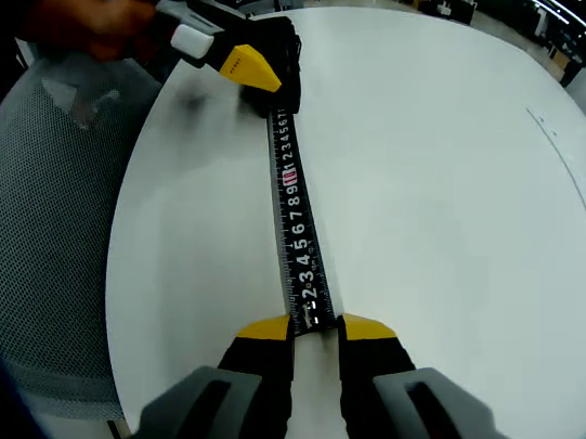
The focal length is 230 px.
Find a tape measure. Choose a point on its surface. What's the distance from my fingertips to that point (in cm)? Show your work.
Where the fingertips would meet: at (324, 312), depth ~ 12.5 cm
Tape measure: at (303, 275), depth ~ 12.4 cm
Ahead = object depth - fingertip depth = 12.4 - 12.5 = -0.1 cm
Right of the fingertips ~ -1.2 cm
Down from the fingertips ~ -2.4 cm
Straight-line distance = sqrt(ahead**2 + right**2 + down**2) = sqrt((-0.1)**2 + (-1.2)**2 + (-2.4)**2) = 2.7 cm
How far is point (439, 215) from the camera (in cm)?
15.6
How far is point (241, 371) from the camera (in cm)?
6.0
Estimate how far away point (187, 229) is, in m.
0.156
